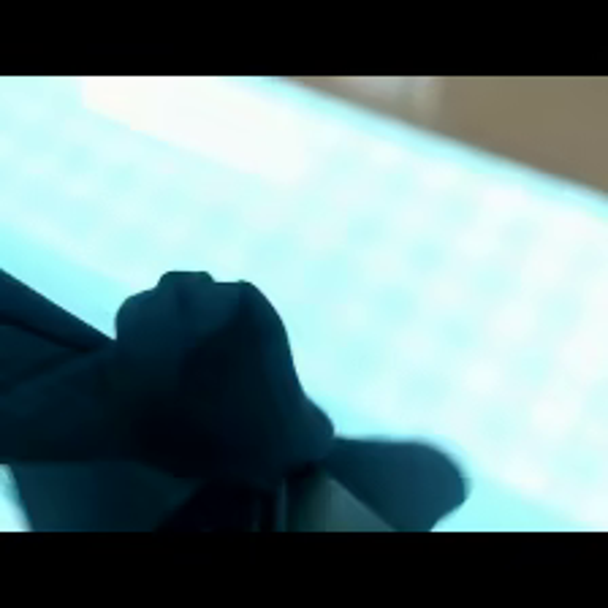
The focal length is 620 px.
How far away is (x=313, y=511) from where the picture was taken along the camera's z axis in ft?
0.461

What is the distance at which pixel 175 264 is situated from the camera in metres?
0.721

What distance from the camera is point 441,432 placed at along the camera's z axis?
24.46 inches

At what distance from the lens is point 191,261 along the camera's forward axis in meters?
0.720

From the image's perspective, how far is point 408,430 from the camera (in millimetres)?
626

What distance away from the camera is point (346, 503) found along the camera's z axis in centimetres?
14.6

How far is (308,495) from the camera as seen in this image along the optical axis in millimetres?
150

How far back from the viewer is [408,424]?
0.628 meters
